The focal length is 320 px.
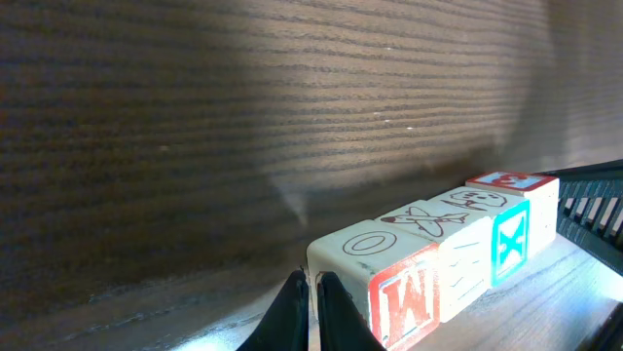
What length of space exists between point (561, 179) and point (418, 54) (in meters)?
0.10

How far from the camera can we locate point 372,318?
0.279 ft

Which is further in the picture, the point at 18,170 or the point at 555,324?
the point at 555,324

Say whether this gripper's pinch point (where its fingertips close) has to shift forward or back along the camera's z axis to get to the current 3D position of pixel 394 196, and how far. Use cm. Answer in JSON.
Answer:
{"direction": "forward", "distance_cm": 3.4}

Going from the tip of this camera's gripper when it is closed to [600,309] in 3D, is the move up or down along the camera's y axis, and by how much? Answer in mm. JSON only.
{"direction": "down", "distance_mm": 116}

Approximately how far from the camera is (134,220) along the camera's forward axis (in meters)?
0.08

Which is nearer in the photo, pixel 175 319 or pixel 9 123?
pixel 9 123

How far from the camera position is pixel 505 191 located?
0.452ft

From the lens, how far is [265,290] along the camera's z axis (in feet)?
0.33

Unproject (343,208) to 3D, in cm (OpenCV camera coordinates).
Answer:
(1.0, 1.2, 11.4)

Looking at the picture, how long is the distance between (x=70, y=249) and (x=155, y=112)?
36 millimetres

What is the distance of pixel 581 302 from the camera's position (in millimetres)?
307

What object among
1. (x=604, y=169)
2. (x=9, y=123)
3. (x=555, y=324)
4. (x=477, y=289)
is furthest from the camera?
(x=555, y=324)

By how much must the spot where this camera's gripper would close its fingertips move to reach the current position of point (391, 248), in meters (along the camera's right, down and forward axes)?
(0.025, -0.012, 0.001)

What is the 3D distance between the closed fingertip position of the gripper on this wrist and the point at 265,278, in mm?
15

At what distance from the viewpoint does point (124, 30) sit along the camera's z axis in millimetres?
70

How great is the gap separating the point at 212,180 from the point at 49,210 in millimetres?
35

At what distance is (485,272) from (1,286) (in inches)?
5.39

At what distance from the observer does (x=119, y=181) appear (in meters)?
0.07

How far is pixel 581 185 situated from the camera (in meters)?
0.15

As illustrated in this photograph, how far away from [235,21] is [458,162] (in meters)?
0.12

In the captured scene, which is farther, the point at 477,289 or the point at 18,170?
the point at 477,289

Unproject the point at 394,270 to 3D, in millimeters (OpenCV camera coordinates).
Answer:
(22, 26, 88)

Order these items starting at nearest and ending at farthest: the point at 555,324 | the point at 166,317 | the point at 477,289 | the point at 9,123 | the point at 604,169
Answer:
1. the point at 9,123
2. the point at 166,317
3. the point at 477,289
4. the point at 604,169
5. the point at 555,324

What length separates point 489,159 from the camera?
0.551ft

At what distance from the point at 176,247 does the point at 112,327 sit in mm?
24

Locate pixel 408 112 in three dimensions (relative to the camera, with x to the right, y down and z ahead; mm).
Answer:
(38, -25, 127)
